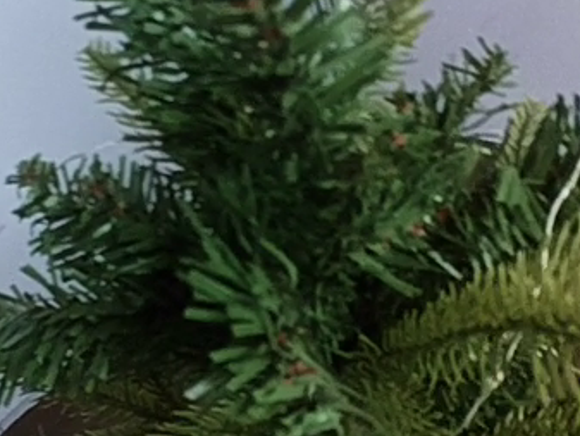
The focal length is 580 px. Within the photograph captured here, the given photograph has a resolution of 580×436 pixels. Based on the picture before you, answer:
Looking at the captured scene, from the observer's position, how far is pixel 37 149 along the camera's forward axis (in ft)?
1.736

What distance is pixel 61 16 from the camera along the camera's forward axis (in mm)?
512

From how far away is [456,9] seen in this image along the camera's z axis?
695 millimetres

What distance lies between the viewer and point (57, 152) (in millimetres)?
550

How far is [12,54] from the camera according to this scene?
48.3 cm

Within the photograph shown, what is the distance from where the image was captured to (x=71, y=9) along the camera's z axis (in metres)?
0.519

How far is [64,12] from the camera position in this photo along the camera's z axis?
20.26 inches

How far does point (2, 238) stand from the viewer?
0.522 m

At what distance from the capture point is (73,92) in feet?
1.793
